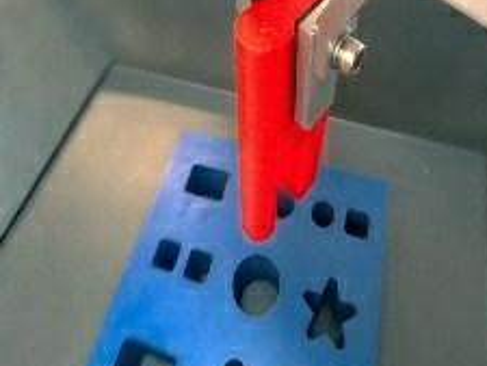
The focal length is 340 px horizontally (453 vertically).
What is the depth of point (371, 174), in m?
0.41
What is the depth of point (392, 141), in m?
0.43
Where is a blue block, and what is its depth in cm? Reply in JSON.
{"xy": [193, 338], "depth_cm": 28.4}
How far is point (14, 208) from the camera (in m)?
0.40
